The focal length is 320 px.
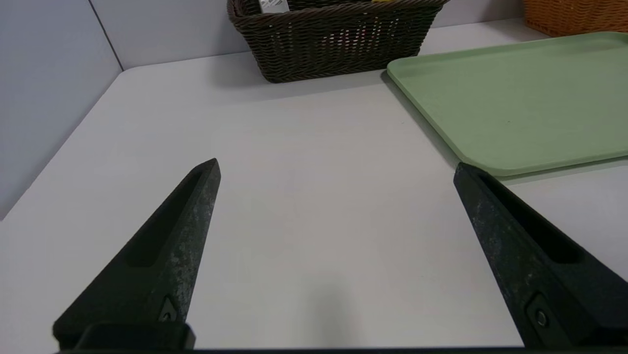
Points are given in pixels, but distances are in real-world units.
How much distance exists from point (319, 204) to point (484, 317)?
14.1cm

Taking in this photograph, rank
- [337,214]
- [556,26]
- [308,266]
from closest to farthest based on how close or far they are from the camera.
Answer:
[308,266] → [337,214] → [556,26]

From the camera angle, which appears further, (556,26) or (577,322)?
(556,26)

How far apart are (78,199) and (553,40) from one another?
65.7cm

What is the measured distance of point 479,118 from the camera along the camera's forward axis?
0.34m

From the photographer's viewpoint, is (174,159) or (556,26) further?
(556,26)

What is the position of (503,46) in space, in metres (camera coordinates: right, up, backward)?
(0.285, 0.199, -0.470)

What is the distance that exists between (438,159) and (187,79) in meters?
0.41

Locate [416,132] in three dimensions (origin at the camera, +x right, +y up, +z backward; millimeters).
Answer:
(110, 49, -337)

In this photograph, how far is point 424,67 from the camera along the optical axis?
45.8 centimetres

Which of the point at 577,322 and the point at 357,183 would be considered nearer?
the point at 577,322

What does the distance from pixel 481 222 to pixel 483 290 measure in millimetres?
120

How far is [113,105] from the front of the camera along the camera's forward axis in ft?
1.51

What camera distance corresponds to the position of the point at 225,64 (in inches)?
21.51

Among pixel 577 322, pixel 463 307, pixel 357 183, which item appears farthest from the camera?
pixel 357 183

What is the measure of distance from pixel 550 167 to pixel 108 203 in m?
0.40

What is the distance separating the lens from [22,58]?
348 millimetres

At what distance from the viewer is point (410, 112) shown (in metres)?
0.37

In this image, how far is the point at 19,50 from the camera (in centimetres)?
34.6

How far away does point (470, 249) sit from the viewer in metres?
0.22

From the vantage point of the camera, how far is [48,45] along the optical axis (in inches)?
15.40

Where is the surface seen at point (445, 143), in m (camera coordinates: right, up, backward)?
(0.134, 0.036, -0.320)

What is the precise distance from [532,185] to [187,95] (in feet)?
1.44
